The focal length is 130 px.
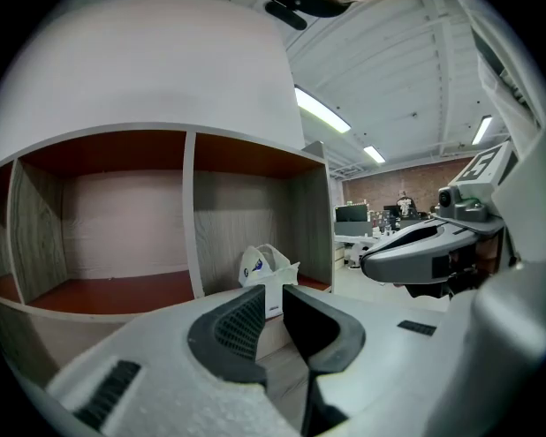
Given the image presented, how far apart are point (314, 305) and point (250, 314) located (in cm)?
4.4

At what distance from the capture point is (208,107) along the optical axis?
24.7cm

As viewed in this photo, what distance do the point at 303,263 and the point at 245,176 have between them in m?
0.26

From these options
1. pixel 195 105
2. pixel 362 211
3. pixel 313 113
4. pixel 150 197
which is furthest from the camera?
pixel 362 211

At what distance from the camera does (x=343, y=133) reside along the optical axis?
7.245ft

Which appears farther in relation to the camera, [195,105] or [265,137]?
[265,137]

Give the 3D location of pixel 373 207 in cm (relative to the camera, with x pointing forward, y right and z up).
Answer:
(393.9, 341.4, 40.5)

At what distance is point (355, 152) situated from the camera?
3.02 meters

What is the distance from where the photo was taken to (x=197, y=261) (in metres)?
0.13

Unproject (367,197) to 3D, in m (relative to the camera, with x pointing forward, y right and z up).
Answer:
(4.067, 3.298, 0.751)

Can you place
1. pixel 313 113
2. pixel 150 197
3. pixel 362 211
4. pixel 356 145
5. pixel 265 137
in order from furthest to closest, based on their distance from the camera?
pixel 356 145 → pixel 362 211 → pixel 313 113 → pixel 265 137 → pixel 150 197

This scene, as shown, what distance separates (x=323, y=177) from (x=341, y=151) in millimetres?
3645

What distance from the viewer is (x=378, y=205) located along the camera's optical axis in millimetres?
3804

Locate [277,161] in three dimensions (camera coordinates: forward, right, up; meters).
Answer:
(0.243, 0.009, 0.107)

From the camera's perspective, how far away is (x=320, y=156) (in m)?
0.27

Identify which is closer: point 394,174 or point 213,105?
point 213,105

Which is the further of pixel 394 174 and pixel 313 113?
pixel 394 174

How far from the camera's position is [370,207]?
4.01m

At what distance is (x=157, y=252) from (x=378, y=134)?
3729 millimetres

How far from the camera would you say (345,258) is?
8.650 ft

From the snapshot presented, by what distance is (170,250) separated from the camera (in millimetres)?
212

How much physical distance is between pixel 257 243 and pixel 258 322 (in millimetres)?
224

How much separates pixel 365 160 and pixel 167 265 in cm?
477.5
